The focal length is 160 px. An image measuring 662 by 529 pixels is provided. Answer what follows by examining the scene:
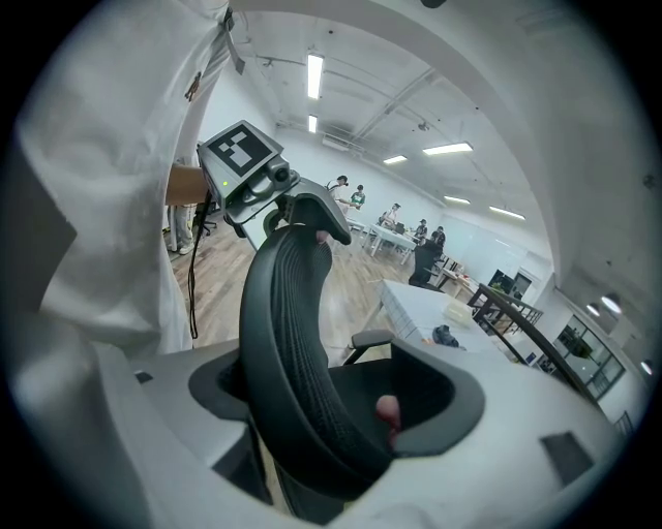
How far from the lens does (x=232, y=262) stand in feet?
6.123

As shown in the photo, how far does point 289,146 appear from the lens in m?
4.797

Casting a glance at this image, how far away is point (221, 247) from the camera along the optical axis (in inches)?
81.83

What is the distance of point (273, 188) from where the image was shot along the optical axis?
0.622 ft

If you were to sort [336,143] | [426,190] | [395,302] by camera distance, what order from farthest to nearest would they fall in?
[426,190], [336,143], [395,302]

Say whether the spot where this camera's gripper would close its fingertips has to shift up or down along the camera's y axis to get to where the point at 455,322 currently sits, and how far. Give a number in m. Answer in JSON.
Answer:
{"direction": "down", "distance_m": 0.376}

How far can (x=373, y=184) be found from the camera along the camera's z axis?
5.403m

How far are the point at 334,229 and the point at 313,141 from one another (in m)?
6.291

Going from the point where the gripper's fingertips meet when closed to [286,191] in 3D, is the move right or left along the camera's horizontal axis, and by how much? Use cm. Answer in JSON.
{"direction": "left", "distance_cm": 5.6}

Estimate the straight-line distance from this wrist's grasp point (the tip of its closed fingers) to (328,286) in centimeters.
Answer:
212.4

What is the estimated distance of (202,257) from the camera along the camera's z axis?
1.696 metres

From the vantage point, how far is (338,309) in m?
1.832

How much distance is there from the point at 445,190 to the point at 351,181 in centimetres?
417.6

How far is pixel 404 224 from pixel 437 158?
9.072 ft

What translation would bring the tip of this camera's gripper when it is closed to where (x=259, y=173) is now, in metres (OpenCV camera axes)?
(-0.087, -0.167, 0.069)

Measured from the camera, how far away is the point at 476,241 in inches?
178.56

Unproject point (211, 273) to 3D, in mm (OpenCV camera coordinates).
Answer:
(-1397, 145, 1543)

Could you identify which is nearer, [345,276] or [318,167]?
[345,276]

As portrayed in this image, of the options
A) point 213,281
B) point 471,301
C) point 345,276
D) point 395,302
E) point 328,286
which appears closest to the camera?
point 395,302

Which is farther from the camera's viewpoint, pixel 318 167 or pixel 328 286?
pixel 318 167

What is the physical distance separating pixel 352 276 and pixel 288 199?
259.5cm

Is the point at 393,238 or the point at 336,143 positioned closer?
the point at 393,238

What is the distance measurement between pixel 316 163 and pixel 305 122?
150.8 cm

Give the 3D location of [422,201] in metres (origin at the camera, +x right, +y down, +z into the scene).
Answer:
(3.740, -2.434, 5.668)

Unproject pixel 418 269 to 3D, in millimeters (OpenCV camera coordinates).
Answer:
(1349, 129, 2241)

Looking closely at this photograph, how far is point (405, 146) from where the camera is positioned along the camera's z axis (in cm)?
412.8

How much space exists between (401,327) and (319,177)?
18.687 feet
